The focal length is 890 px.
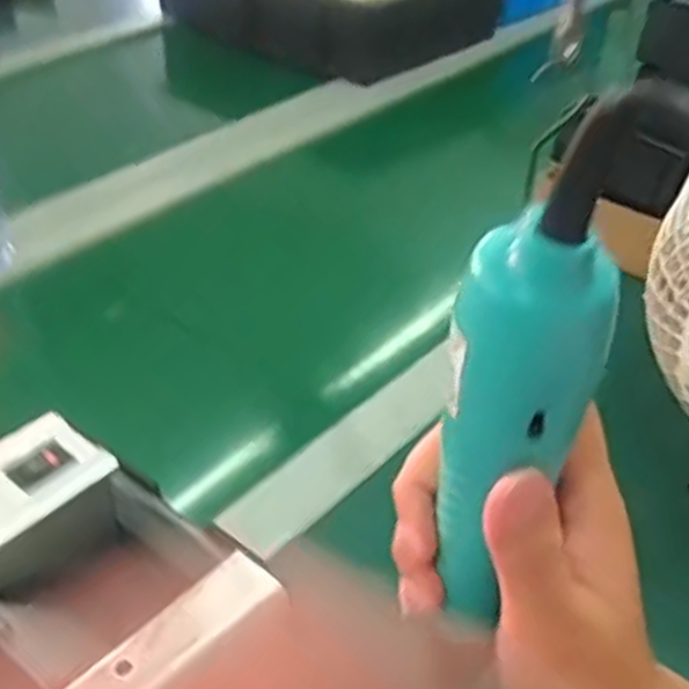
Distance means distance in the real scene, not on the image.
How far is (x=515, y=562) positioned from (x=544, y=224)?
3.89 inches

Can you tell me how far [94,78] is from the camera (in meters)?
0.898

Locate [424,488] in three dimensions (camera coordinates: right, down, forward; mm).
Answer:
(26, 47, 287)

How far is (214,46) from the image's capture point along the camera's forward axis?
3.817ft

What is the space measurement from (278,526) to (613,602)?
27.3 centimetres

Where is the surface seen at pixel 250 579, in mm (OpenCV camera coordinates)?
(-29, 74, 277)

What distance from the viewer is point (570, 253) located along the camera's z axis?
204mm

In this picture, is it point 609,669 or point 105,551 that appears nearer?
point 609,669

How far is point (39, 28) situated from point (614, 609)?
128.7 centimetres

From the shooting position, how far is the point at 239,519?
509 millimetres

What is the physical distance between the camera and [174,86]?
125.9cm

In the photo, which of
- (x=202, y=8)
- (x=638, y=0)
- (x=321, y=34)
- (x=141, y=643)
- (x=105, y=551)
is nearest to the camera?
(x=141, y=643)

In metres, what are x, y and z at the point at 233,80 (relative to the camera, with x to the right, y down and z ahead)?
(-0.146, -0.348, 1.189)

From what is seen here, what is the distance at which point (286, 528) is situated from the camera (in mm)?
512

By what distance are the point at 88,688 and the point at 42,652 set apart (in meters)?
0.036

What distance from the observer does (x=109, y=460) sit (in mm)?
318

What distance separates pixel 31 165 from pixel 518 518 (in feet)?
2.634

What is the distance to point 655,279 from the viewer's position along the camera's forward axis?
0.482 m

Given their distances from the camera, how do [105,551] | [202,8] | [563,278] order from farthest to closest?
1. [202,8]
2. [105,551]
3. [563,278]

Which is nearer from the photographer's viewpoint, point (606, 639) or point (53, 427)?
point (606, 639)

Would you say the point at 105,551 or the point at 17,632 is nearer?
the point at 17,632

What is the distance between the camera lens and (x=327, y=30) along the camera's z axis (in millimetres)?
1015

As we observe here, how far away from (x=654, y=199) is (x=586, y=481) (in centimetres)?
43.4
